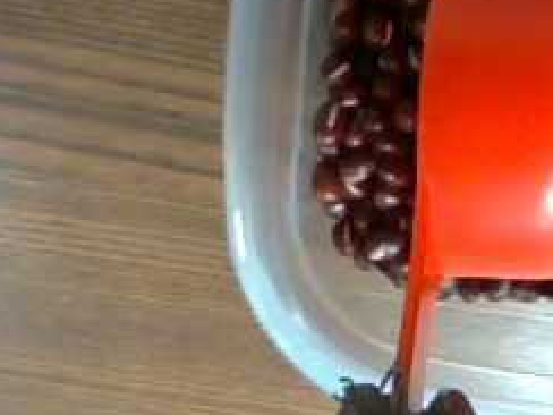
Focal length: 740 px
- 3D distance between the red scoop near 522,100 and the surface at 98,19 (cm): 13
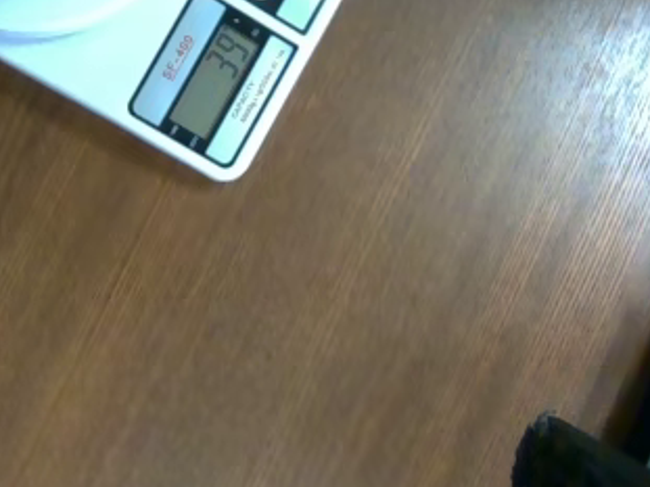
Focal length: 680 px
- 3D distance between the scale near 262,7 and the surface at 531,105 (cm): 14
